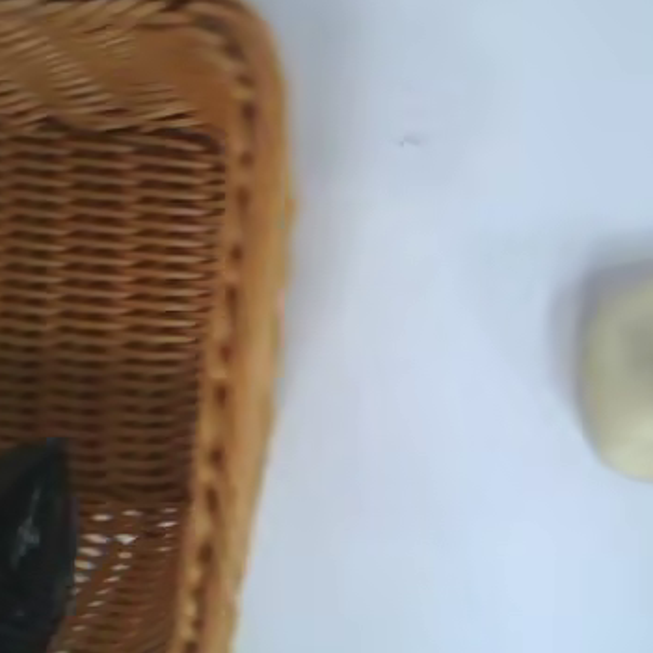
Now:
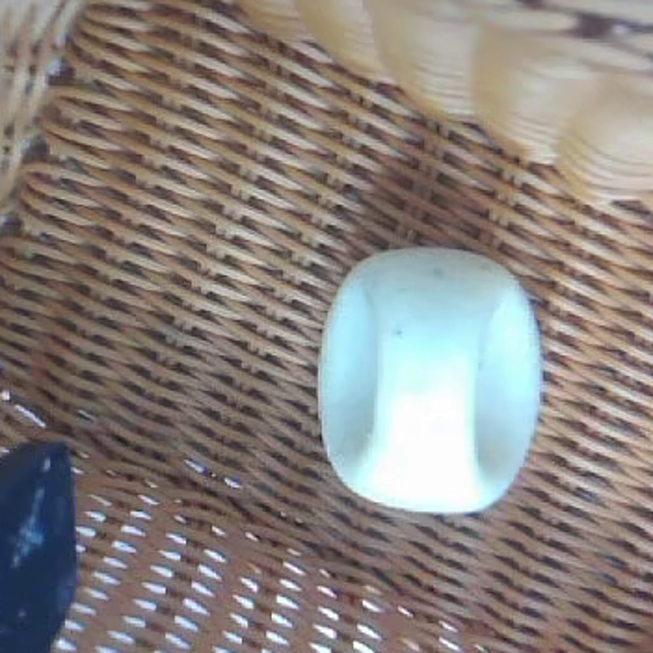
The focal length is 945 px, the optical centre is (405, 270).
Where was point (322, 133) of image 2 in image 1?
out of view
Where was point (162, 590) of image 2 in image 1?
out of view
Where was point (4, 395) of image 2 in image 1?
out of view
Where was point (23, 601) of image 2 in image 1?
on the gripper
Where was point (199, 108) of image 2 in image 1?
out of view
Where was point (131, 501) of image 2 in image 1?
out of view
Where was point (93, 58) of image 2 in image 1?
out of view
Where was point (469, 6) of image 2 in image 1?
out of view
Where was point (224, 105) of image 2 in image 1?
out of view
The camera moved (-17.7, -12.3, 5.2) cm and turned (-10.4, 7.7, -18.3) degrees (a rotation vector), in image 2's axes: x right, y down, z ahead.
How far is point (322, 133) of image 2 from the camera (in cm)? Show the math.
Same point in image 1: out of view, so can't triangulate
Depth by eye ≈ 22.8 cm
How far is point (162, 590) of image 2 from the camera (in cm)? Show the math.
Same point in image 1: out of view, so can't triangulate
Depth by eye ≈ 23.1 cm
